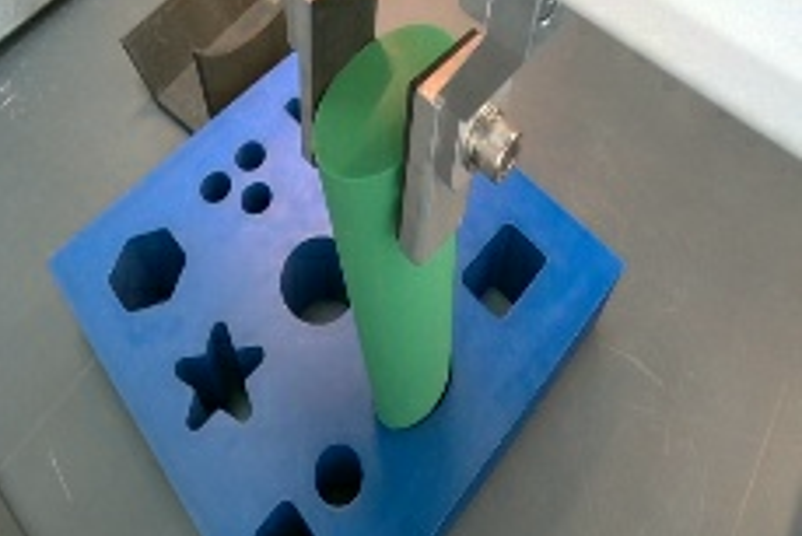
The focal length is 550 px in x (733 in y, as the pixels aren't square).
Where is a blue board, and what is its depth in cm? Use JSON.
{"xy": [208, 296], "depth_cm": 29.6}
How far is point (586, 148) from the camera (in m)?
0.393
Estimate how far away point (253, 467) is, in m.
0.256
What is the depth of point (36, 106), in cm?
43.9
